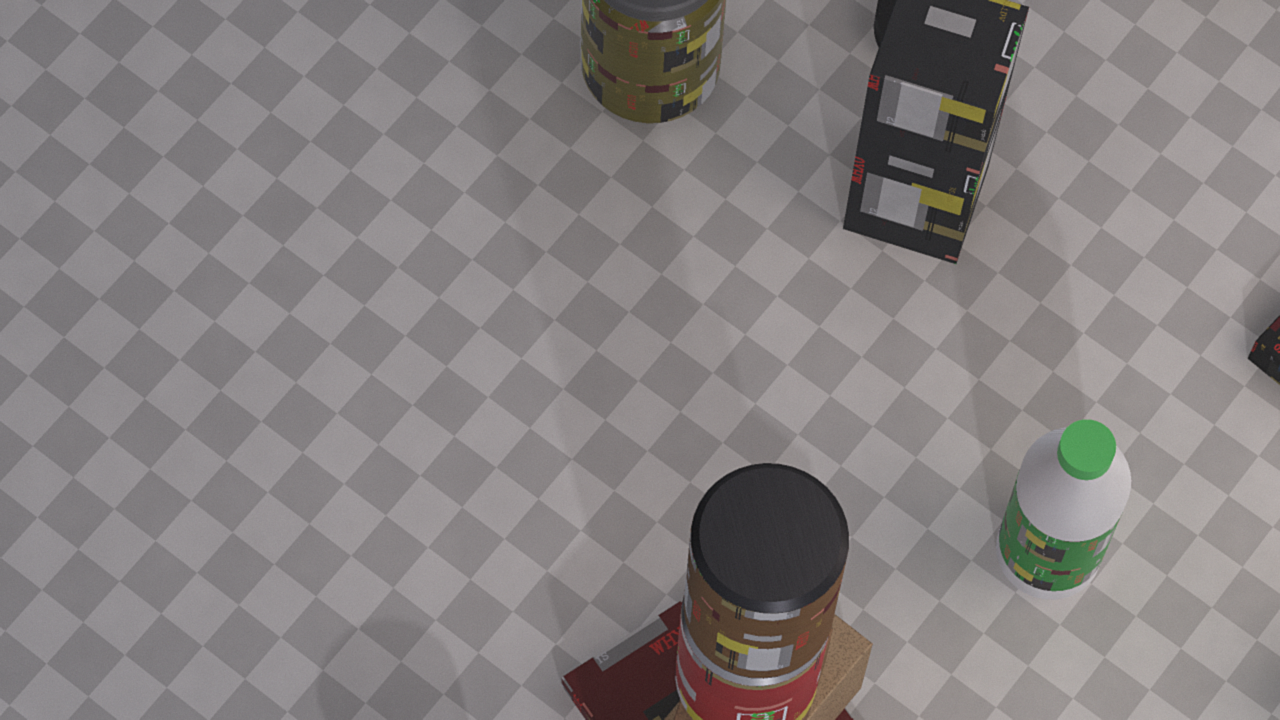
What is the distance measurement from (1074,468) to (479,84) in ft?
1.569

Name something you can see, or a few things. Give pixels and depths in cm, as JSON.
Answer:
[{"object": "can", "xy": [764, 569], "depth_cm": 164.5}, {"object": "box", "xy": [932, 121], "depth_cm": 196.2}]

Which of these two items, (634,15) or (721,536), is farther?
(634,15)

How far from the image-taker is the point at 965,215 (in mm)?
2054

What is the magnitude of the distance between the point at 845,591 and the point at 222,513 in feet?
1.184

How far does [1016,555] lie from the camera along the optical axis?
2.004m

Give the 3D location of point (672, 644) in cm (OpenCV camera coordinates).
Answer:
(1.8, 16.1, 200.8)

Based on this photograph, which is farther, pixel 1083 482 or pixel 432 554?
pixel 432 554

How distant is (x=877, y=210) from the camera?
2.086m

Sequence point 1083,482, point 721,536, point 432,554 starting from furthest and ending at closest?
point 432,554
point 1083,482
point 721,536

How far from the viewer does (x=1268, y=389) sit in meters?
2.091

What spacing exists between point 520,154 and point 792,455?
0.250 m

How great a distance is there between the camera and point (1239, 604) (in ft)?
6.693

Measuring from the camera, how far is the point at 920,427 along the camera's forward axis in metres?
2.078

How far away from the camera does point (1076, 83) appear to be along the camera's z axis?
2.165 metres

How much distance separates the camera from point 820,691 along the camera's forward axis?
1.912m

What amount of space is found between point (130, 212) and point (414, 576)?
0.941ft

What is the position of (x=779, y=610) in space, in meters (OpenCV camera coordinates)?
(0.064, 0.115, 1.641)
